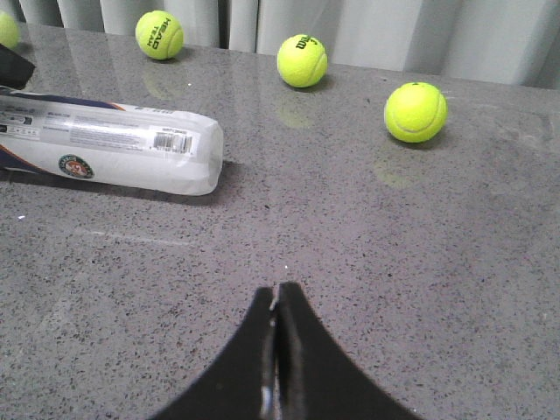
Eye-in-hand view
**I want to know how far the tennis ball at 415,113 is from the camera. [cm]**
About 46.6 cm from the camera.

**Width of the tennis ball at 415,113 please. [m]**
Roughly 0.065 m.

